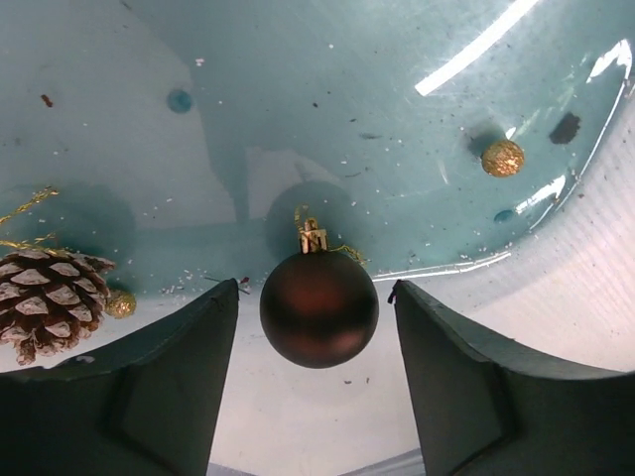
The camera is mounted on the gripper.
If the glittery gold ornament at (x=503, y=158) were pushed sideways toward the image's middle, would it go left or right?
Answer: left
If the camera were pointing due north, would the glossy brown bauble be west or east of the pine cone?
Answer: east
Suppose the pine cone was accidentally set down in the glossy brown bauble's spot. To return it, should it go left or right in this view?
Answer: left
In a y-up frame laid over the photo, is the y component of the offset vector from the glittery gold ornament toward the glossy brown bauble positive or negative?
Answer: negative
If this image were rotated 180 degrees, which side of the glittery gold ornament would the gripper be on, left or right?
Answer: right
